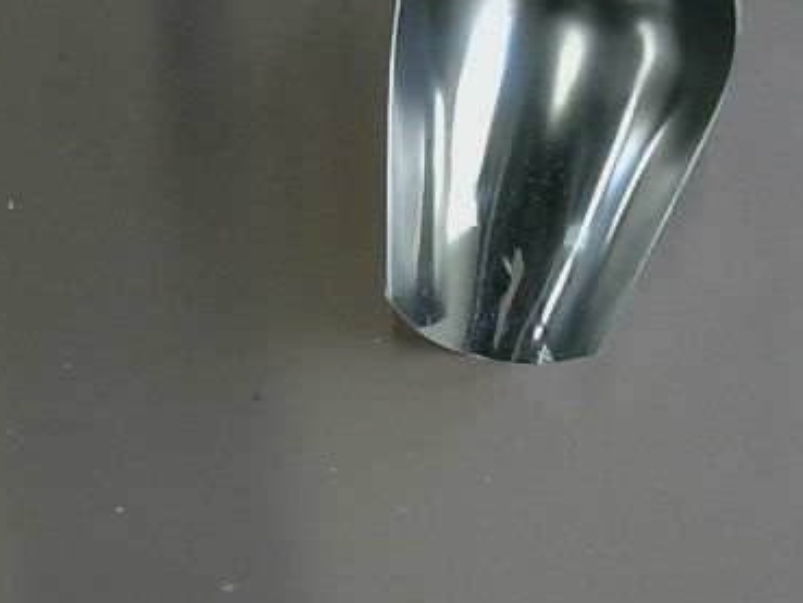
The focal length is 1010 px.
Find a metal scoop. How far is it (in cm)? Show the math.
Position in the image: (560, 127)
Edge pixels: (388, 93), (714, 111)
Size in pixels = √((714 - 388)² + (111 - 93)²) = 326 px
True size ≈ 9.5 cm
Distance from the camera = focal length × true size / size in pixels = 1010 × 9.5 / 326 = 29.4 cm
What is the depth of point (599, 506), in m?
0.33
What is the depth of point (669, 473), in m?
0.33
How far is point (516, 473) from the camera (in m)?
0.33
